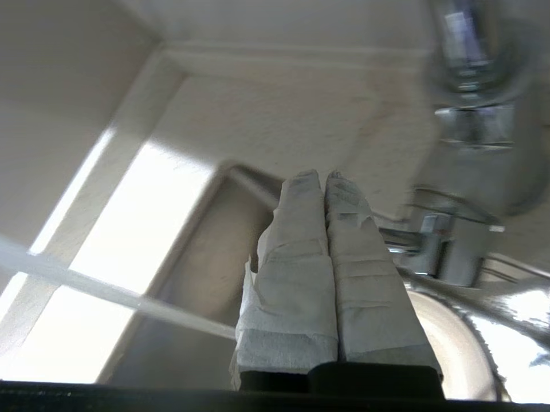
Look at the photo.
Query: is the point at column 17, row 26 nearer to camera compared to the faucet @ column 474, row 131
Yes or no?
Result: No
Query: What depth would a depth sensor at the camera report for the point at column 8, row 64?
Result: 14.3 inches.
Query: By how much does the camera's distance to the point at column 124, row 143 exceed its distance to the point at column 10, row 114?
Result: Roughly 2.5 inches.
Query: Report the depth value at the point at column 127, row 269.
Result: Somewhere near 15.5 inches.
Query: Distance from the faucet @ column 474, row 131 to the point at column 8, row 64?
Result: Straight line: 16.3 inches.
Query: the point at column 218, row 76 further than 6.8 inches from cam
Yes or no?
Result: Yes
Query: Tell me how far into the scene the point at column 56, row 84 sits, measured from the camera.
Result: Depth: 15.4 inches.
